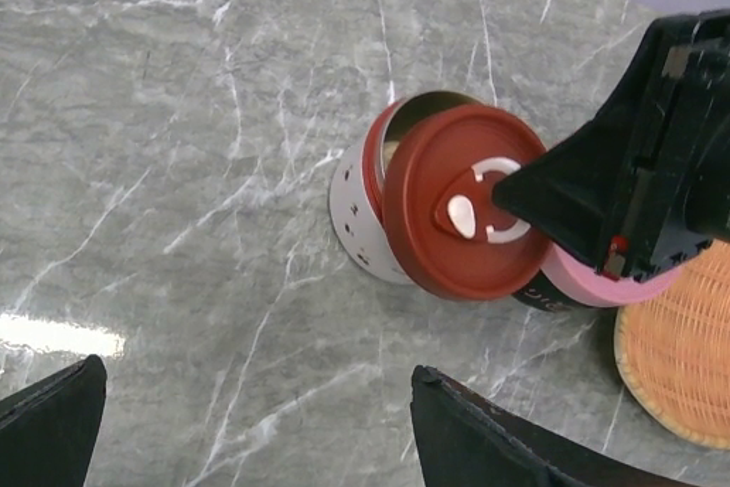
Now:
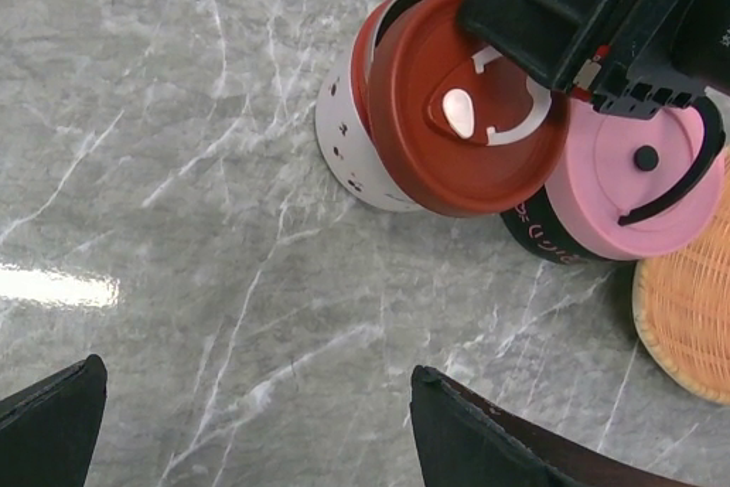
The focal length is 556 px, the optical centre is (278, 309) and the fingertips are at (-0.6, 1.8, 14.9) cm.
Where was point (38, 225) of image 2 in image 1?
[71, 268]
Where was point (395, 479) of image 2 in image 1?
out of view
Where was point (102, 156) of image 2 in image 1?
[129, 208]
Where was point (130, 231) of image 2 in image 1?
[152, 274]
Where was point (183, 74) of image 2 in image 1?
[203, 138]
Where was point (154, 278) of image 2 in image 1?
[172, 317]
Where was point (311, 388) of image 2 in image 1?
[314, 422]
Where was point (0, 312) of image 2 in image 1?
[33, 344]
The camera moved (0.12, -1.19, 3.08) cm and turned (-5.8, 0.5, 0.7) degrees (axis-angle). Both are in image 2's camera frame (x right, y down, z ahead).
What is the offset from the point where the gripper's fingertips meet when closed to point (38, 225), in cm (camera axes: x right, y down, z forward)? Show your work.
Same point in image 1: (71, 268)
Lens distortion: small
With the camera's turn undone = (71, 268) rotated by (5.8, -0.5, -0.7) degrees = (62, 213)
Parallax in x = 62 - 38 = 24 px
Pixels from centre = 62 - 278 = -216 px
Depth = (focal length × move right - pixels from centre × move ahead) / parallax = (556 × 0.12 - (-216) × 3.08) / 24 = (66.72 - (-665.28)) / 24 = 732 / 24 = 30.5 cm
Right of the camera = (x - centre x) × depth / focal length = (38 - 278) × 30.5 / 556 = -13.2 cm
Down from the camera = (y - centre y) × depth / focal length = (225 - 309) × 30.5 / 556 = -4.6 cm
Offset = (right, down, depth) - fingertips = (-13.2, -4.6, 30.5) - (-0.6, 1.8, 14.9) = (-12.6, -6.4, 15.6) cm
Is that point where the fingertips would close? no
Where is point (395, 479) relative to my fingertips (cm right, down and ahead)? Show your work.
Same point in image 1: out of view, so can't triangulate
Depth ≈ 35.7 cm
Right of the camera = (x - centre x) × depth / focal length = (395 - 278) × 35.7 / 556 = 7.5 cm
Down from the camera = (y - centre y) × depth / focal length = (479 - 309) × 35.7 / 556 = 10.9 cm
Offset = (right, down, depth) - fingertips = (7.5, 10.9, 35.7) - (-0.6, 1.8, 14.9) = (8.1, 9.1, 20.8) cm
Is that point where the fingertips would close? no
